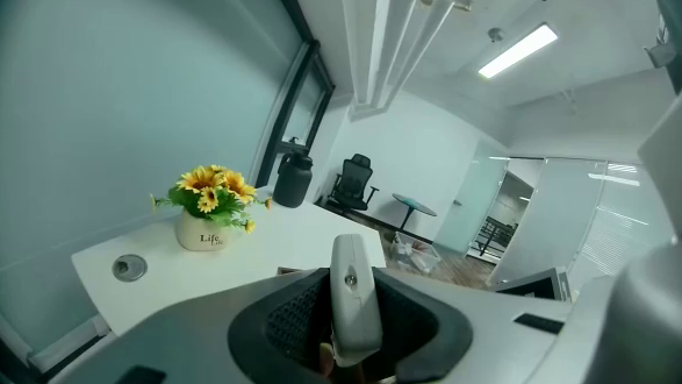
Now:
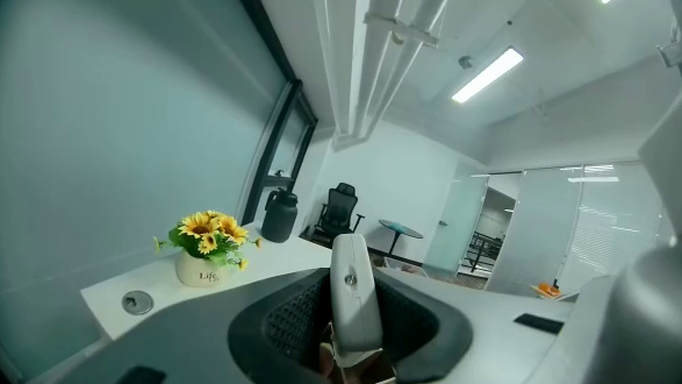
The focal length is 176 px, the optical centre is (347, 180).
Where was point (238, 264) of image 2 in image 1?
[244, 226]
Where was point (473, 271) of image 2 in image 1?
[482, 255]
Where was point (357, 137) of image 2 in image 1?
[375, 108]
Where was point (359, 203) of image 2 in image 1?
[374, 175]
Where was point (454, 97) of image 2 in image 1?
[481, 71]
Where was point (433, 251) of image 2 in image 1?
[445, 231]
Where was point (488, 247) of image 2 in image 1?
[499, 233]
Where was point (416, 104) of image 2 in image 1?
[439, 76]
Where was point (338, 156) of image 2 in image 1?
[355, 126]
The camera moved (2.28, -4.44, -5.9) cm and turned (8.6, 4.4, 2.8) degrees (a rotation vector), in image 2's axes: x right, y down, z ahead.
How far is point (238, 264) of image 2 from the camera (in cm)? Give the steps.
Match in image 1: (244, 226)
Lens distortion: too large to triangulate
Depth by eye ≈ 36.5 cm
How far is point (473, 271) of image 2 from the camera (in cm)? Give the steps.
Match in image 1: (482, 255)
Lens distortion: too large to triangulate
Depth by eye ≈ 338.1 cm
